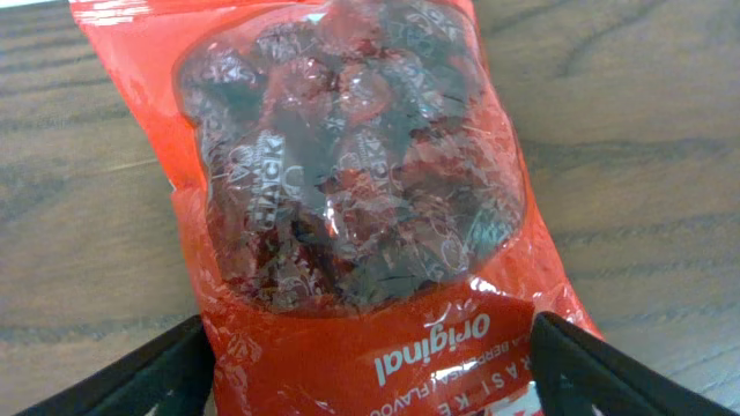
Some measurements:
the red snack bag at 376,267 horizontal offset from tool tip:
right by 0.2 centimetres
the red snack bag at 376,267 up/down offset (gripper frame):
up by 2.7 centimetres
